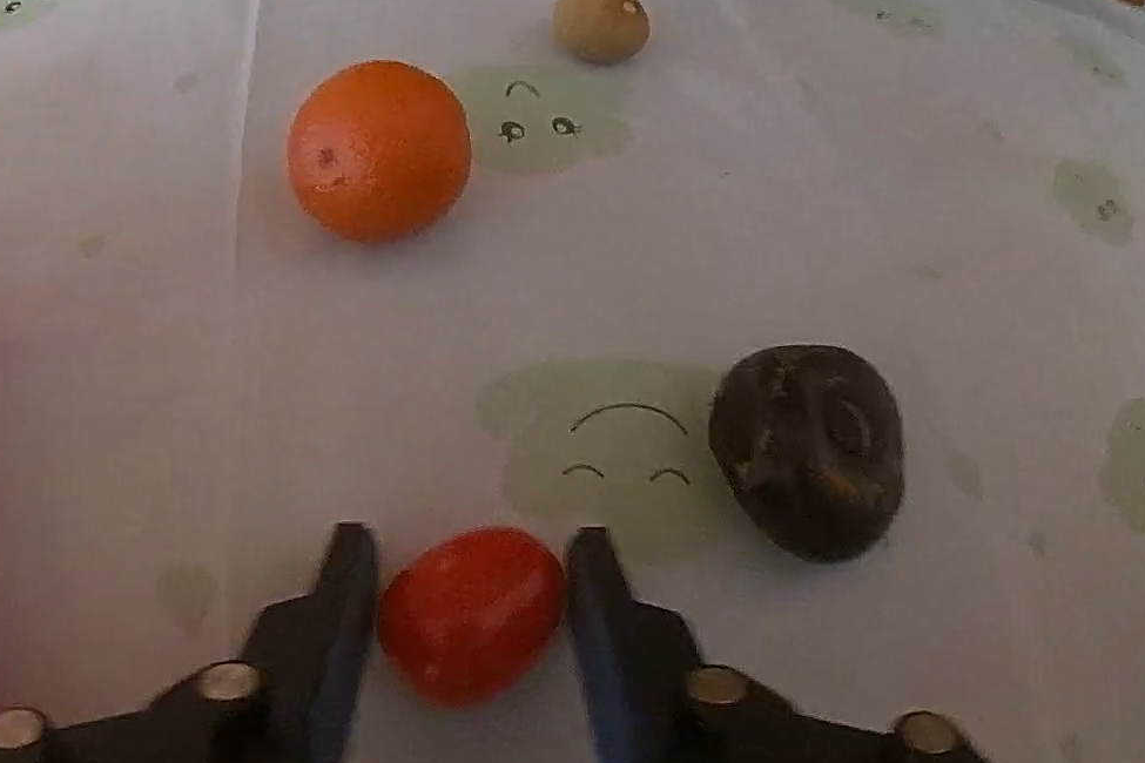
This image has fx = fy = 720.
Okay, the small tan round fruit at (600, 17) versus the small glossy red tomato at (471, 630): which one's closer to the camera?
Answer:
small glossy red tomato
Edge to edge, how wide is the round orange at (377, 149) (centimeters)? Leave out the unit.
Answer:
3.8
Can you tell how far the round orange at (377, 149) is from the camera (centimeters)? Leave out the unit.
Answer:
13.6
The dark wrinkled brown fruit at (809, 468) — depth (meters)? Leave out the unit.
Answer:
0.114
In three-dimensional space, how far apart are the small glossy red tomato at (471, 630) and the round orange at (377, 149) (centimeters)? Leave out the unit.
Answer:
9.0
